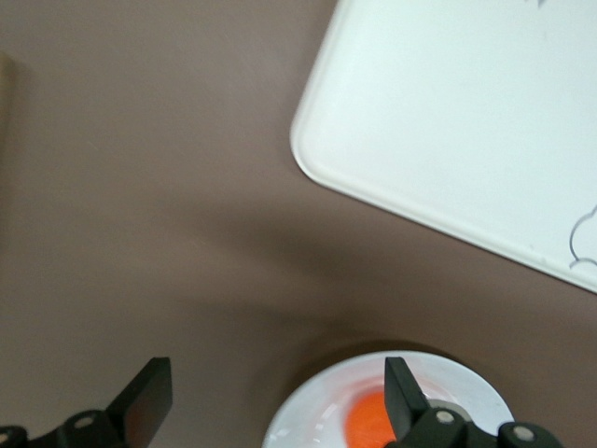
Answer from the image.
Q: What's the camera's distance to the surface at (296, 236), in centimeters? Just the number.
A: 30.2
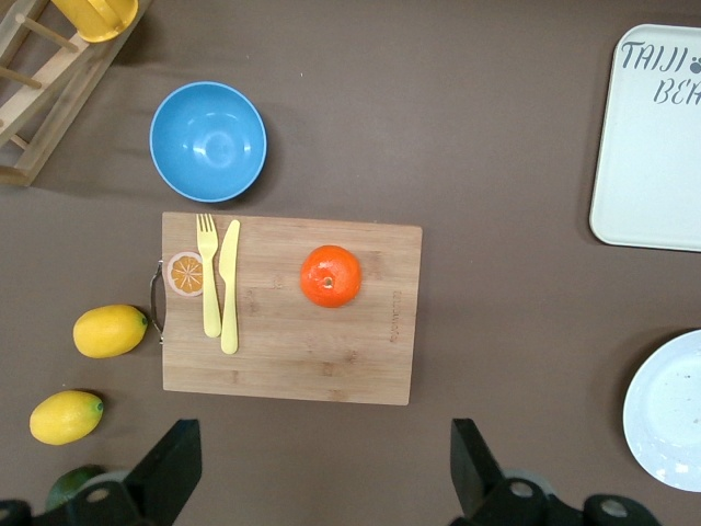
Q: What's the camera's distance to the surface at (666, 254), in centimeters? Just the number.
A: 55.0
